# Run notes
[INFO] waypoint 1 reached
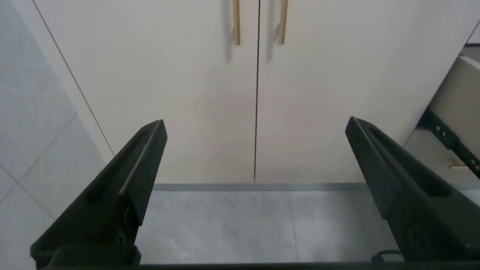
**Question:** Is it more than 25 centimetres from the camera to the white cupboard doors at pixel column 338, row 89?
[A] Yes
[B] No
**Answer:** A

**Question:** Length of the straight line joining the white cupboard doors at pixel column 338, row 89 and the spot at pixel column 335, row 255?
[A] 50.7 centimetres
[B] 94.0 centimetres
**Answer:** A

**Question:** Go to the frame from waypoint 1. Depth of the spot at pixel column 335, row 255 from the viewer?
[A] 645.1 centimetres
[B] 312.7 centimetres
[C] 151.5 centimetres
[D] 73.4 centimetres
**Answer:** D

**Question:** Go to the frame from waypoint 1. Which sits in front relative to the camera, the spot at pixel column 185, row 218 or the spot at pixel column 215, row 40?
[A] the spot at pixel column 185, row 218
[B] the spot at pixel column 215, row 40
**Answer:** B

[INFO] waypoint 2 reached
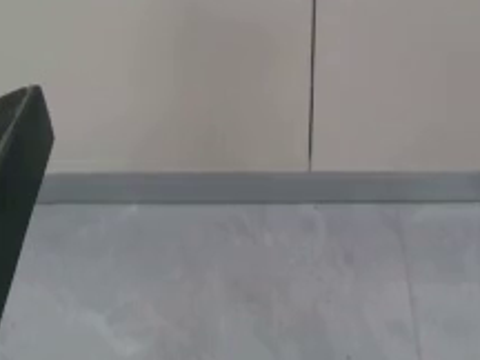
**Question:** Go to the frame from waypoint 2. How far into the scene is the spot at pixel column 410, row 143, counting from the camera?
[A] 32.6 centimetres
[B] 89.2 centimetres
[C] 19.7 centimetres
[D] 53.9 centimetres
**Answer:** B

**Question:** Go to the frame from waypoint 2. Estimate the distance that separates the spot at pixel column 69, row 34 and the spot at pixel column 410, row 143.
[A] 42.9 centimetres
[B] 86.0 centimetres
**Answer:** A

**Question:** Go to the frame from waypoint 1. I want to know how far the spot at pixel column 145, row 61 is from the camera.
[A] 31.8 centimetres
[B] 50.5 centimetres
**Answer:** B

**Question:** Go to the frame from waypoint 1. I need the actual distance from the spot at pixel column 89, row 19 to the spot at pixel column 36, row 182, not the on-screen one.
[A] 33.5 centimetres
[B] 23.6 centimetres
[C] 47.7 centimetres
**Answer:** A

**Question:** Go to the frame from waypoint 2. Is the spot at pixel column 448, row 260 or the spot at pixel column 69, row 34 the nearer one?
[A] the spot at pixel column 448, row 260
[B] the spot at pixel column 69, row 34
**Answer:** B

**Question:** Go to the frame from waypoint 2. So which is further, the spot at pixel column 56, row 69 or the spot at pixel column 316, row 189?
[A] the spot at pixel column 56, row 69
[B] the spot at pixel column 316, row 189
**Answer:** B

